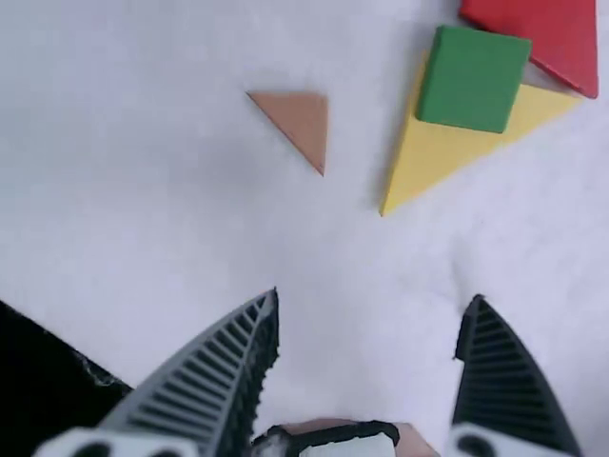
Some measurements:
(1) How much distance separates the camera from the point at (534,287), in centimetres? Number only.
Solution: 21.9
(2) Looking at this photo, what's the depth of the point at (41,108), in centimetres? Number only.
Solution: 18.7
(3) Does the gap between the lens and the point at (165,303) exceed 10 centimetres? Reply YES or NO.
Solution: YES.
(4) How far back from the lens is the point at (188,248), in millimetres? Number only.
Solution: 214
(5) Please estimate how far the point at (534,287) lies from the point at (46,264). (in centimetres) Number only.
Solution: 24.8
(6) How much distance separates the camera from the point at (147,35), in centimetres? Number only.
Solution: 17.4
